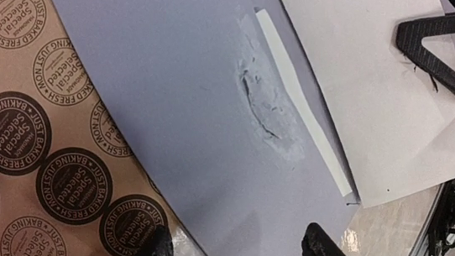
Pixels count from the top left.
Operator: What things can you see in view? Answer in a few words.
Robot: Grey-blue sheet, white strip, printed brown paper, white panel, black loop-shaped part
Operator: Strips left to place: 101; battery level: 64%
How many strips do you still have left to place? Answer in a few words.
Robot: 101 strips
Operator: Compute the depth of the thin white strip at <300, 99> in camera coordinates.
Robot: Around 6.5 inches.
Operator: Does the thin white strip at <300, 99> lie on the left-hand or right-hand side of the gripper?
Robot: Right.
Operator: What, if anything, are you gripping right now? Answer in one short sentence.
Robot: You don't appear to be gripping anything; your black fingertips are apart.
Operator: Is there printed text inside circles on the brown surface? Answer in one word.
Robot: Yes
